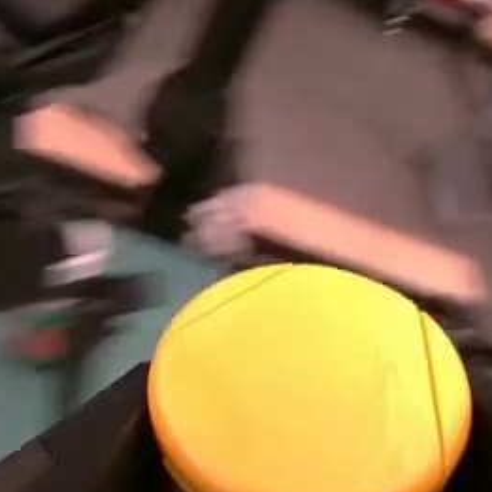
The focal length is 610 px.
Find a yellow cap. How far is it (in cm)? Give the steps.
Location: (310, 393)
Edges: (149, 402), (468, 402)
Size in pixels = 468 − 149 = 319 px
Physical size ≈ 4.4 cm
Depth = focal length × physical size ÷ size in pixels = 610 × 4.4 ÷ 319 = 8.4 cm
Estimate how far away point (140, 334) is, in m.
0.513
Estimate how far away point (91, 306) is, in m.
0.327
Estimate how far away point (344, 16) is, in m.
3.926
